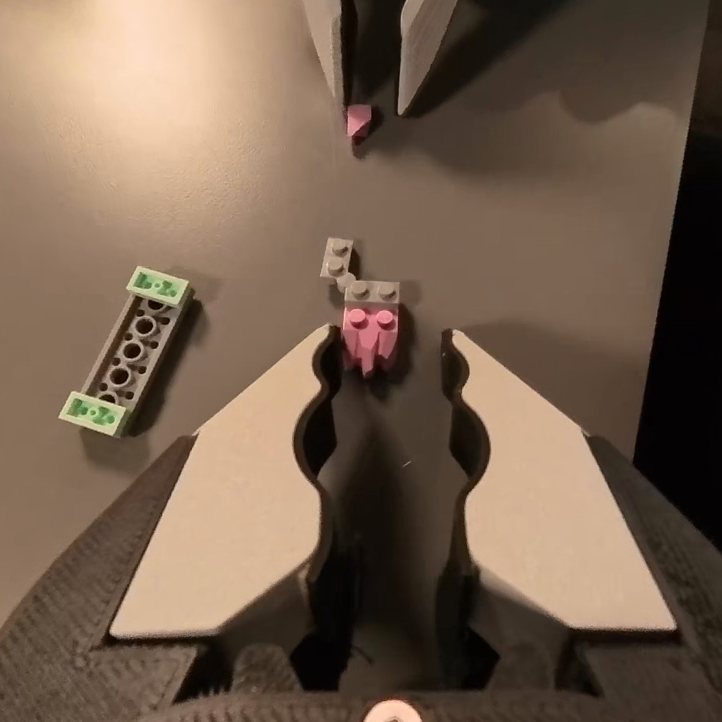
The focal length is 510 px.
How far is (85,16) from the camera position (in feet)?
0.657

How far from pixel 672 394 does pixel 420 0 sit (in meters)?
0.223

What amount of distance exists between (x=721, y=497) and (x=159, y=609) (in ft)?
0.781

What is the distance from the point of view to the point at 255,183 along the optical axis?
175mm

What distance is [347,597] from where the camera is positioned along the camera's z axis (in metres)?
0.131

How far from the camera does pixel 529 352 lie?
15.2 cm

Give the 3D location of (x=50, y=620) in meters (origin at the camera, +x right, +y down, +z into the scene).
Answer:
(-0.039, 0.033, 0.065)

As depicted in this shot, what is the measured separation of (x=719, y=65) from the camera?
3.508 ft

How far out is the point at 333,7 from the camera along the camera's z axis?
0.163m

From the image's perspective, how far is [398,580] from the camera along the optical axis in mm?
132

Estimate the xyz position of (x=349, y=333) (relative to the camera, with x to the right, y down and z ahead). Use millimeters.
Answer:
(-3, -7, 150)

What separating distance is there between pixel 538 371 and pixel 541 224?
2.04 inches

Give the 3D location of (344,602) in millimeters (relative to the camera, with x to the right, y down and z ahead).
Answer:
(-4, 63, 130)

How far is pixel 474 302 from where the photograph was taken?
0.521ft

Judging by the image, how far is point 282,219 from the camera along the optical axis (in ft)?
0.559

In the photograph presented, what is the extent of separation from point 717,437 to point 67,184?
0.933 feet
